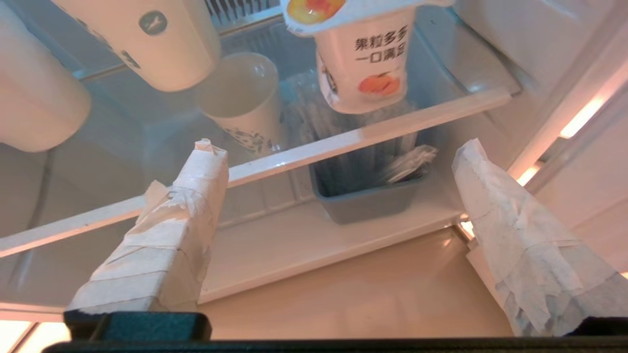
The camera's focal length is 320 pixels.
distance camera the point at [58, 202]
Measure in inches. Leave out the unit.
9.4
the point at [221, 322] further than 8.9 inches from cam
Yep
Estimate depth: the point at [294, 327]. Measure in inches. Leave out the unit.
12.2
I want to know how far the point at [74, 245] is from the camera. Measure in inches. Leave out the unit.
9.8
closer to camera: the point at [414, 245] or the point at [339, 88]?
point at [339, 88]
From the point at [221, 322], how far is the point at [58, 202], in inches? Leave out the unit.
7.2
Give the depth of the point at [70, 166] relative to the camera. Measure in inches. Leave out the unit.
10.2
